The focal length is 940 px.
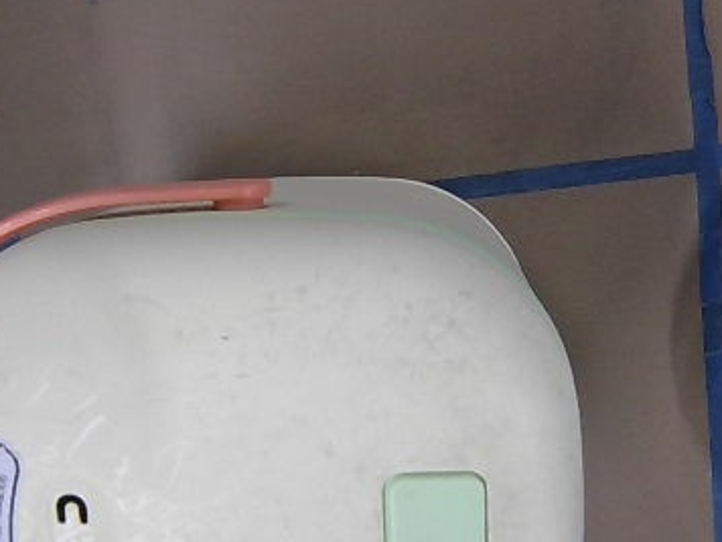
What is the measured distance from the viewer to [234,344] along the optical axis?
233 millimetres

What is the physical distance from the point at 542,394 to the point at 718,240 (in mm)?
197

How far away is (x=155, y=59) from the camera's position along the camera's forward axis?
40.2cm

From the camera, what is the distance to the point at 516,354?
233mm

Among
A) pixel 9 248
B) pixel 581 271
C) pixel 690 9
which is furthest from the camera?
pixel 581 271

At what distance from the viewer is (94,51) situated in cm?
40.4

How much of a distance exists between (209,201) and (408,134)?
14.8 cm

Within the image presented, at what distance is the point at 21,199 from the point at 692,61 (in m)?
0.295

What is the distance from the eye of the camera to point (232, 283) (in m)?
0.234

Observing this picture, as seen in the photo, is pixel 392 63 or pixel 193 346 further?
pixel 392 63

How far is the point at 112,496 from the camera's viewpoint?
0.795 ft

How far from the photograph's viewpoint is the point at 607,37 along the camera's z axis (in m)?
0.382

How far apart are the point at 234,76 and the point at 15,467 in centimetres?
20.9

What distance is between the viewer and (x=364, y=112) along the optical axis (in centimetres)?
39.8

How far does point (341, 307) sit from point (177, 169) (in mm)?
203

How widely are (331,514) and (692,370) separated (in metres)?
0.229

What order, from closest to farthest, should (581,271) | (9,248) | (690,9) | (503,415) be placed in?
(503,415) → (9,248) → (690,9) → (581,271)

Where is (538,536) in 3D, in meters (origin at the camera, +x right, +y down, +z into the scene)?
(0.045, 0.068, 0.239)

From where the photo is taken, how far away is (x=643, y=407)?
413 mm

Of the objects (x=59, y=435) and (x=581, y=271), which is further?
(x=581, y=271)

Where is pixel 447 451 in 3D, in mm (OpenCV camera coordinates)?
(21, 45, 233)

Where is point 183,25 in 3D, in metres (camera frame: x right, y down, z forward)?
(-0.075, -0.104, 0.398)

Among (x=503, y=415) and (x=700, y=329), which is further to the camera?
(x=700, y=329)
